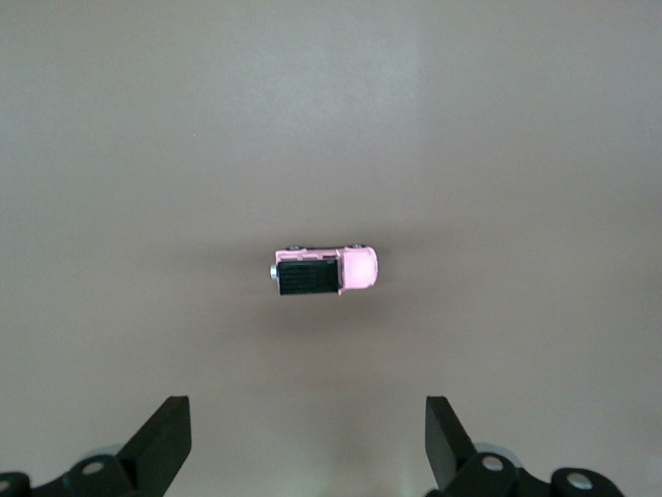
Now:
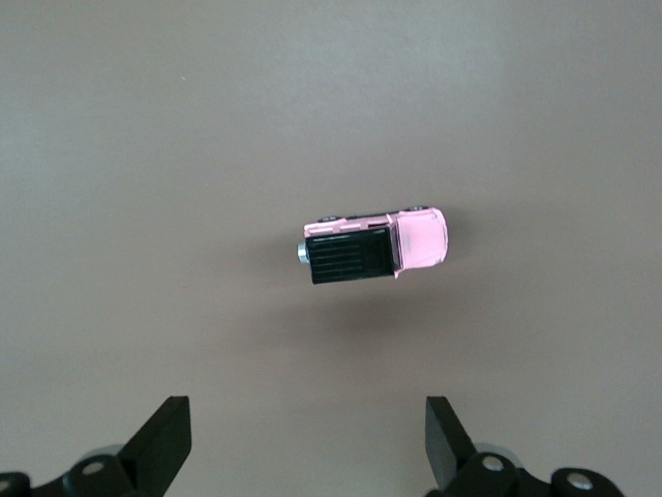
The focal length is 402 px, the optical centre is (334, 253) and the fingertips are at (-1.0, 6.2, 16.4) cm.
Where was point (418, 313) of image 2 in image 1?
[354, 320]
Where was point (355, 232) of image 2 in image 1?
[313, 261]
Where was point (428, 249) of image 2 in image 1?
[363, 275]
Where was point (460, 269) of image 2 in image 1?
[386, 287]
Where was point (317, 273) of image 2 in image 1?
[283, 288]
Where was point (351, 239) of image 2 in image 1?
[310, 266]
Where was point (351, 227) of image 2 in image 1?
[310, 257]
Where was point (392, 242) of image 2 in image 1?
[338, 270]
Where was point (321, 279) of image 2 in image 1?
[286, 291]
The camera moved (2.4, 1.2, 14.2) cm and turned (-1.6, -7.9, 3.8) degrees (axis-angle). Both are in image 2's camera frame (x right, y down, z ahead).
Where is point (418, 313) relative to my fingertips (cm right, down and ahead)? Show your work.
Match in image 1: (354, 320)
Lens distortion: small
Corrected for the turn = (354, 320) rotated by (1.6, 7.9, -3.8) degrees = (414, 306)
Shift in y = 306 - 313 = -7 px, too small to triangulate
Estimated depth ~ 39.3 cm
Right of the camera = (x - centre x) * depth / focal length = (418 - 334) * 39.3 / 402 = 8.2 cm
Down from the camera = (y - centre y) * depth / focal length = (313 - 253) * 39.3 / 402 = 5.9 cm
From the fingertips = (right, down, depth) - fingertips = (8.2, 5.9, 39.3) - (-1.0, 6.2, 16.4) = (9.2, -0.3, 22.9) cm
If I closed now, would that point be between the fingertips? no
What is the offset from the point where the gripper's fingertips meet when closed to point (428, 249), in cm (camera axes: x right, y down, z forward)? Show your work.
Match in image 1: (363, 275)
Lens distortion: small
Corrected for the turn = (363, 275) rotated by (1.6, 7.9, -3.8) degrees = (421, 260)
Shift in y = 260 - 249 = 11 px
Pixels from centre = 260 - 253 = 7 px
Depth = (focal length * move down - pixels from centre * move ahead) / shift = (402 * 1.2 - 7 * 14.2) / 11 = (482.4 - 99.4) / 11 = 383 / 11 = 34.8 cm
Right of the camera = (x - centre x) * depth / focal length = (428 - 334) * 34.8 / 402 = 8.1 cm
Down from the camera = (y - centre y) * depth / focal length = (249 - 253) * 34.8 / 402 = -0.3 cm
From the fingertips = (right, down, depth) - fingertips = (8.1, -0.3, 34.8) - (-1.0, 6.2, 16.4) = (9.1, -6.5, 18.4) cm
If I closed now, would that point be between the fingertips? no
